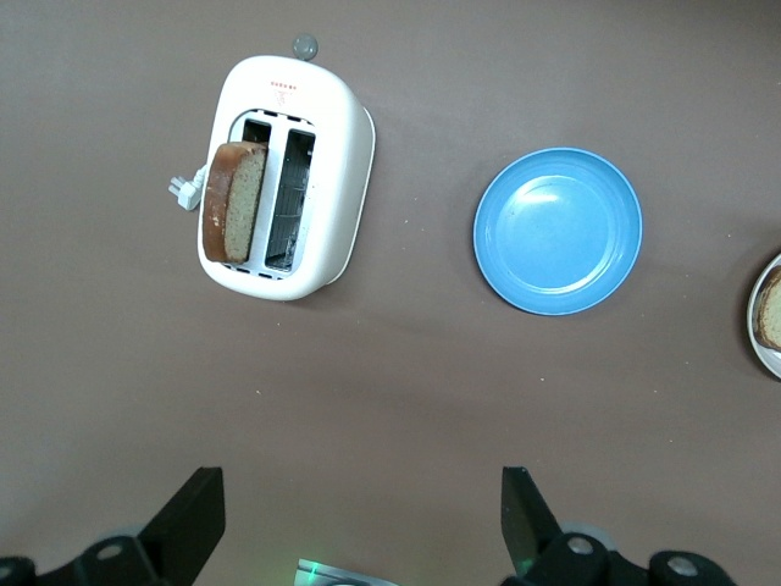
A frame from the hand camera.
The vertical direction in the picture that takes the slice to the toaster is up.
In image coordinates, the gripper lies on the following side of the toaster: right.
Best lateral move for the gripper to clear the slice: right.
